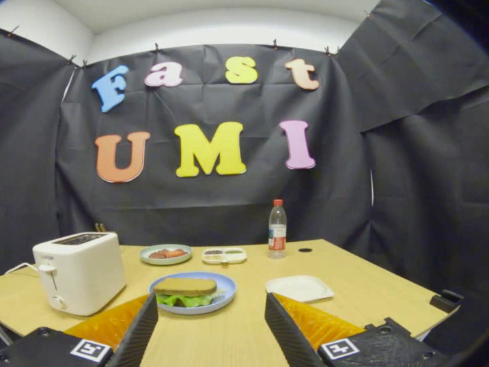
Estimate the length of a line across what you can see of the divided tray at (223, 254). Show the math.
Physical size ≈ 16.6 cm
Edges: (201, 255), (247, 255)
Size in pixels = 247 - 201 = 46 px
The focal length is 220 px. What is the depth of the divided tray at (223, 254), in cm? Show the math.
Depth = focal length · physical size / size in pixels = 220 · 16.6 / 46 = 79.4 cm
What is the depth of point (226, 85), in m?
1.077
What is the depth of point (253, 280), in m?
0.555
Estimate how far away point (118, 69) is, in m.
1.058
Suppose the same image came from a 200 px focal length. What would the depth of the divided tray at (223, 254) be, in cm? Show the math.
Depth = focal length · physical size / size in pixels = 200 · 16.6 / 46 = 72.2 cm
